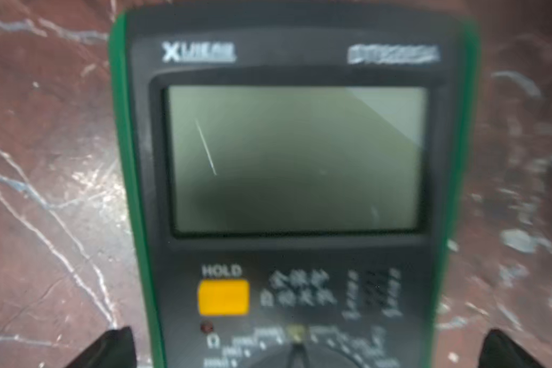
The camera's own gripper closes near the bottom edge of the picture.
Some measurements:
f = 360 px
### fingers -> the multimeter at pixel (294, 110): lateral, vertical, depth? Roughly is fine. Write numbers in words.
Zero centimetres left, six centimetres up, two centimetres forward.

